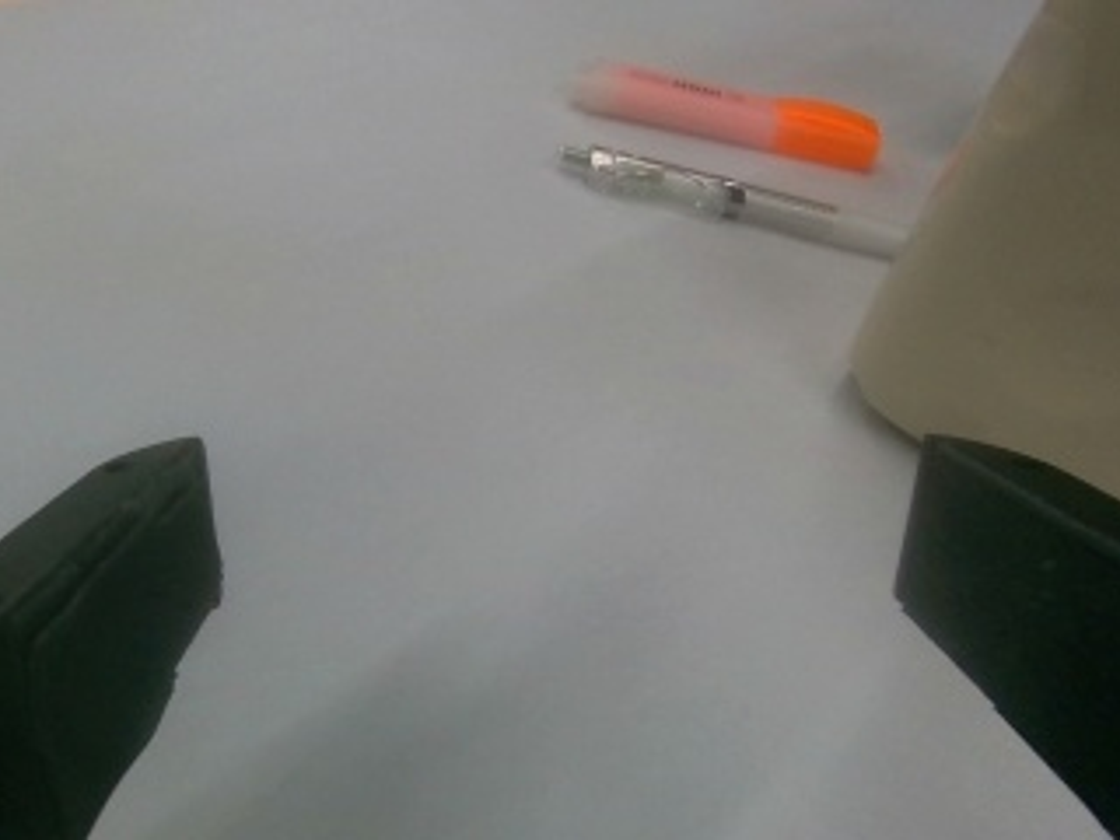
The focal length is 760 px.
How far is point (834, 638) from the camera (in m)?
0.151
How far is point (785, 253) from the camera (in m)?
0.245
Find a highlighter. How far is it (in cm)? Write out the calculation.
Position in the image: (806, 131)
Edges: (578, 78), (876, 144)
Span in pixels = √((876 − 578)² + (144 − 78)²) = 305 px
Actual span ≈ 11.6 cm
Distance from the camera = focal length × actual span ÷ span in pixels = 760 × 11.6 ÷ 305 = 28.9 cm
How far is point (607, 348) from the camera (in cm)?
20.4
